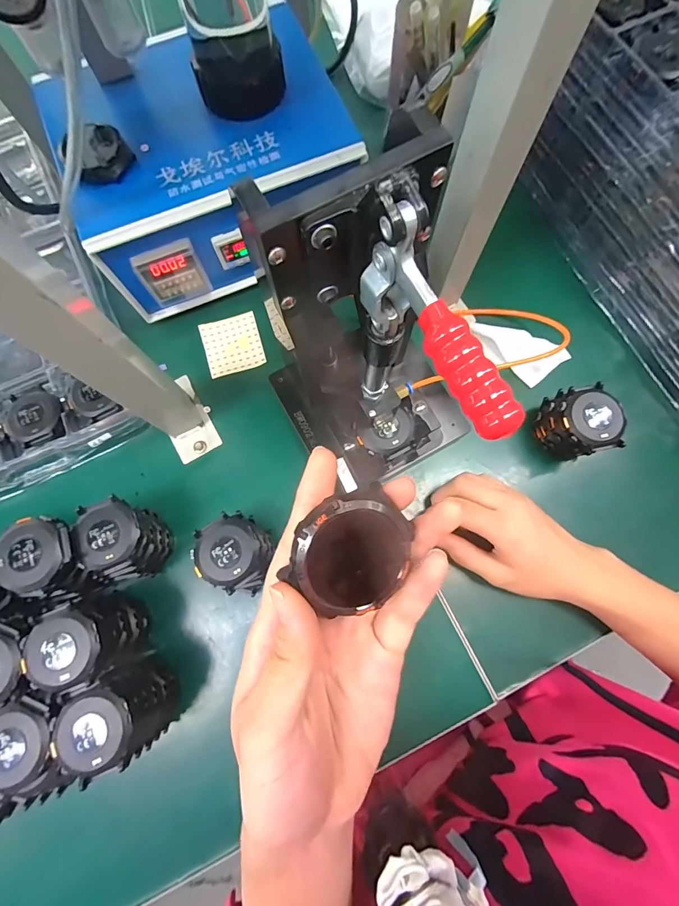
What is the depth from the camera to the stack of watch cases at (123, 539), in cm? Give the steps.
Edge pixels: (72, 539), (173, 539)
Real span across the line of sight ≈ 8.1 cm
Apparent span = 173 − 72 = 101 px
Focal length ≈ 400 px
Distance = focal length × real span ÷ apparent span = 400 × 8.1 ÷ 101 = 32.1 cm
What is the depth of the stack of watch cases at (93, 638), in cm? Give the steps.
Edge pixels: (24, 667), (149, 615)
Real span across the line of sight ≈ 9.9 cm
Apparent span = √((149 − 24)² + (667 − 615)²) = 135 px
Distance = focal length × real span ÷ apparent span = 400 × 9.9 ÷ 135 = 29.3 cm
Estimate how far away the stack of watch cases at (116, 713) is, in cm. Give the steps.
Edge pixels: (57, 763), (176, 678)
Real span across the line of sight ≈ 10.2 cm
Apparent span = √((176 − 57)² + (763 − 678)²) = 146 px
Distance = focal length × real span ÷ apparent span = 400 × 10.2 ÷ 146 = 27.9 cm
